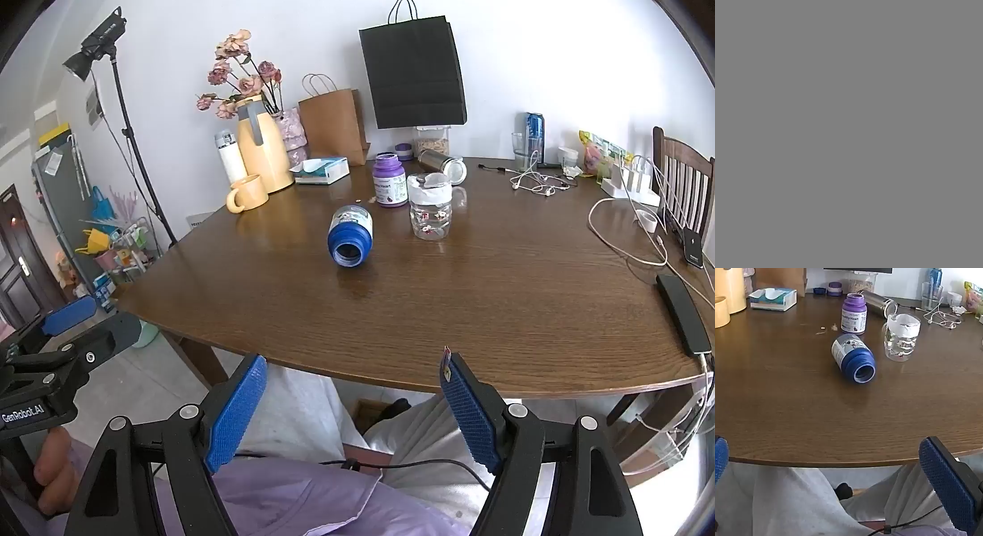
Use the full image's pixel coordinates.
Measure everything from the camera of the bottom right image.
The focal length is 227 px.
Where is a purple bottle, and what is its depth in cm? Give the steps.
Position in the image: (854, 318)
Opposite edges: (841, 312), (866, 314)
Span in the image = sqrt((866 - 841)**2 + (314 - 312)**2) = 25 px
Actual span ~ 6.3 cm
Depth = focal length * actual span / span in the image = 227 * 6.3 / 25 = 57.2 cm
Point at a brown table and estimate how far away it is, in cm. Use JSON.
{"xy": [770, 402], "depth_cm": 34.9}
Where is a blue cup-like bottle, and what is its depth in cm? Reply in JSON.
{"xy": [854, 361], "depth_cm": 37.3}
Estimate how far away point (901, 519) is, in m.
0.296
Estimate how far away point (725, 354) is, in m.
0.474
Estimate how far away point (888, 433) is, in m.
0.302
